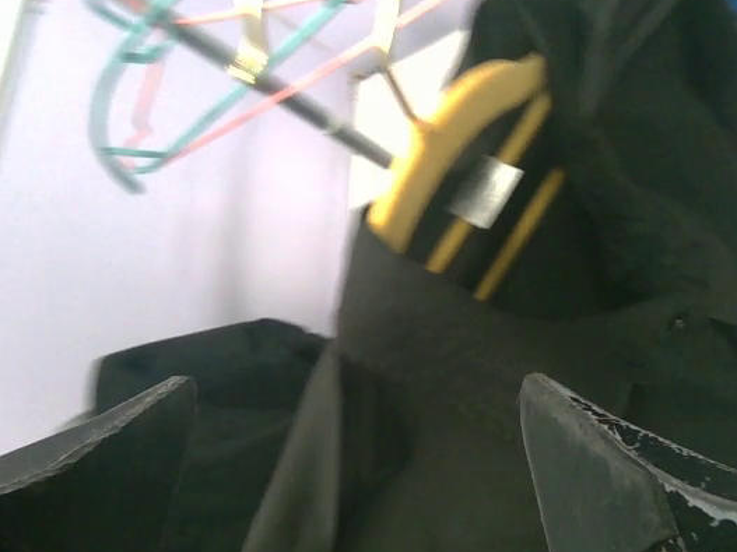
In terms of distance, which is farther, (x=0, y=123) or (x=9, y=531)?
(x=0, y=123)

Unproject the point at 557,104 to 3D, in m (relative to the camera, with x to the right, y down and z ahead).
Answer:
(0.081, -0.073, 0.231)

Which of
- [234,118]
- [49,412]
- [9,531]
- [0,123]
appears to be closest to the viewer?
[9,531]

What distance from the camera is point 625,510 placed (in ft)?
0.27

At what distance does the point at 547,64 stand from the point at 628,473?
18.3cm

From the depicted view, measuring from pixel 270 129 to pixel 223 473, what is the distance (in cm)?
59.6

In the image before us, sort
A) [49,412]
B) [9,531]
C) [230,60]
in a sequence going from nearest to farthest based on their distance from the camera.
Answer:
[9,531]
[230,60]
[49,412]

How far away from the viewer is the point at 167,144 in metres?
0.74

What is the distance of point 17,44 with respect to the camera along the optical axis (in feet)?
1.21

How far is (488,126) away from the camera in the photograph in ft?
0.69

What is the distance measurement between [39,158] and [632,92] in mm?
620

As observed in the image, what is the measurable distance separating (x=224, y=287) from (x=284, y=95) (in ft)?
1.14

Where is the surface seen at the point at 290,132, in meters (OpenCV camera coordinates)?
(-0.126, -0.233, 0.896)

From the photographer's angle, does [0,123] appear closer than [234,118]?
Yes

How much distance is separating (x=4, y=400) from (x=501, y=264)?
0.54m

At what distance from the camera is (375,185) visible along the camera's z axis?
89.1 centimetres

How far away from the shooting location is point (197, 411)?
0.51m

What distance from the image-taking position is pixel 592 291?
271 mm

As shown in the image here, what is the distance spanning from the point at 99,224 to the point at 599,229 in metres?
0.59

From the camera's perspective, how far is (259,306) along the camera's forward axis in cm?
79.8

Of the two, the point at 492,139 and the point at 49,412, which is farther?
the point at 49,412

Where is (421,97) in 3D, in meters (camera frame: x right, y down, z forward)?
(0.084, -0.281, 0.865)

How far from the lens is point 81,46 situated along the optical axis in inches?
26.92
